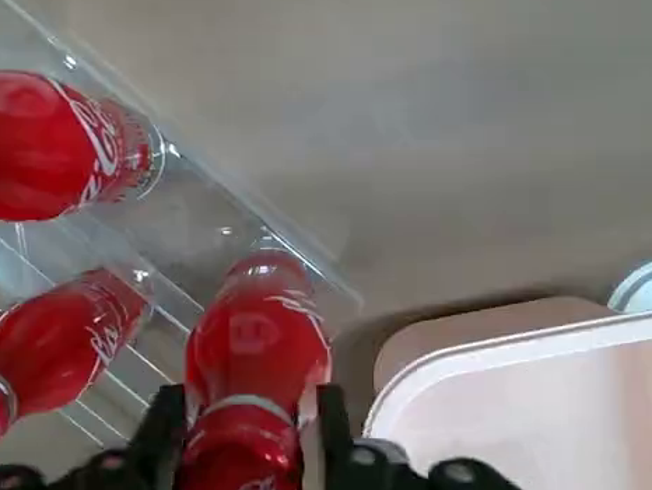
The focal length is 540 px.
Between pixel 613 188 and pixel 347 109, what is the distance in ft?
0.728

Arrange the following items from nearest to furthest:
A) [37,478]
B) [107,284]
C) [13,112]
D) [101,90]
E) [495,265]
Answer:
[37,478], [13,112], [107,284], [101,90], [495,265]

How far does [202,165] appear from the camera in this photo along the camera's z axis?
425 millimetres

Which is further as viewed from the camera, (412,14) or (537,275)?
(537,275)

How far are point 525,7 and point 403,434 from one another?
35.7 centimetres

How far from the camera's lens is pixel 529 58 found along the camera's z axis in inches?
16.77

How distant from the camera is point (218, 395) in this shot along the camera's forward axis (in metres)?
0.142

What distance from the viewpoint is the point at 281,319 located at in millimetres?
178

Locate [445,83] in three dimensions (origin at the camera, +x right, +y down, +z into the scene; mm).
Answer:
(93, -127, 425)

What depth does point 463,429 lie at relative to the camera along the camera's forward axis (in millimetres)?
471

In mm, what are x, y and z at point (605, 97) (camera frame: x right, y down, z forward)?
(218, -116, 435)

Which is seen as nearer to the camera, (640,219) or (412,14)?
(412,14)

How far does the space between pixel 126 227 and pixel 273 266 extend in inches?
8.85

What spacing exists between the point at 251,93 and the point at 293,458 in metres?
0.345

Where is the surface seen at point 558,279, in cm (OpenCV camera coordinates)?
(18.9, 2.7, 45.7)

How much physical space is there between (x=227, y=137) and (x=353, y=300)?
166 mm

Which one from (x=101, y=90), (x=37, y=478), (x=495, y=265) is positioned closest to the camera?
(x=37, y=478)

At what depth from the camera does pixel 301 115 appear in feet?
1.387

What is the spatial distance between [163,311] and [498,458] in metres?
0.308

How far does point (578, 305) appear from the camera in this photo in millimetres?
432

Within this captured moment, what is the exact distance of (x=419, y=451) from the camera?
18.58 inches

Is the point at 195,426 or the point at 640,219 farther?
the point at 640,219

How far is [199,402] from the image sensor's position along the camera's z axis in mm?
147
